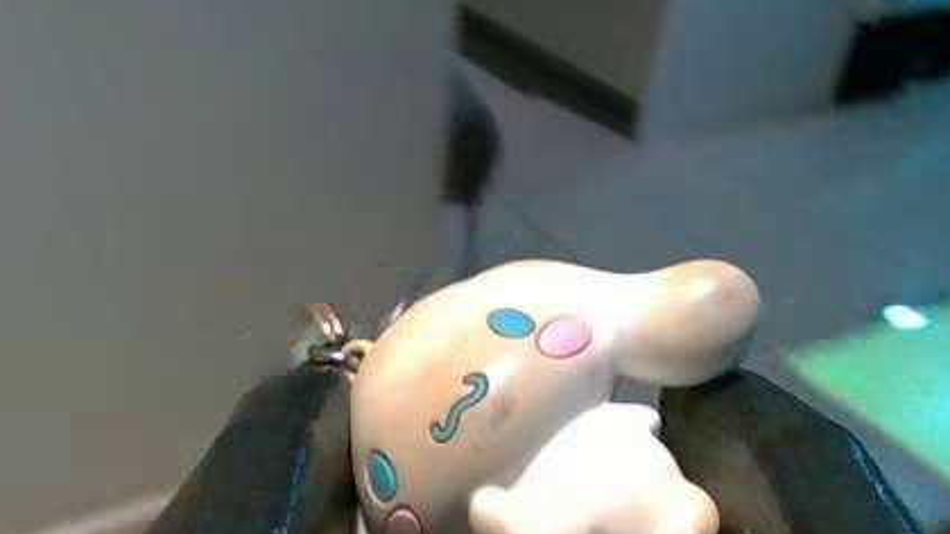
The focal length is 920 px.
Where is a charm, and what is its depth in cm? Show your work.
Position in the image: (501, 460)
Edges: (360, 498), (709, 498)
Apparent span = 709 - 360 = 349 px
Actual span ≈ 3.1 cm
Distance from the camera = focal length * actual span / apparent span = 920 * 3.1 / 349 = 8.2 cm
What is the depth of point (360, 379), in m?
0.090
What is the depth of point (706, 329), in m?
0.085
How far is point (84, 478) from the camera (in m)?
0.891
